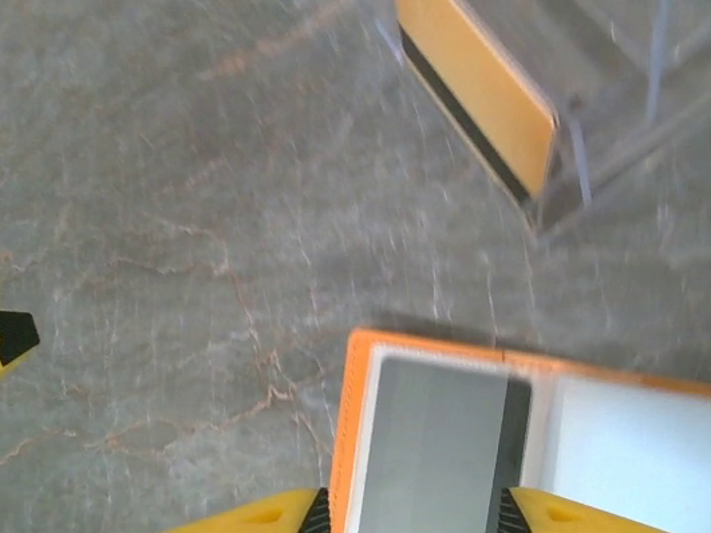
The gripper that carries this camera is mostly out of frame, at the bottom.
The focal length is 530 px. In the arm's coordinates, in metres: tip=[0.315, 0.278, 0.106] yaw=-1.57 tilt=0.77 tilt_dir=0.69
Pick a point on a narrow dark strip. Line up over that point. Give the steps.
Narrow dark strip: pixel (501, 168)
Going straight down, the gripper lands at: (543, 455)
Error right in the picture ≈ -0.010 m
Error up in the picture ≈ 0.090 m
Picture right, in the arm's axes = (cos(yaw), sin(yaw)) = (cos(-1.57), sin(-1.57)) = (0.001, -1.000)
Picture up, in the arm's axes = (-sin(yaw), cos(yaw)) = (1.000, 0.001)
Move = error right × picture right + error up × picture up = -0.010 × (0.001, -1.000) + 0.090 × (1.000, 0.001) = (0.090, 0.010) m
New position = tip + move = (0.315, 0.278) + (0.090, 0.010) = (0.405, 0.288) m
Distance to move = √(0.090² + 0.010²) = 0.091 m
Lined up to begin with (within 0.02 m)? 0.091 ≥ 0.02, so no
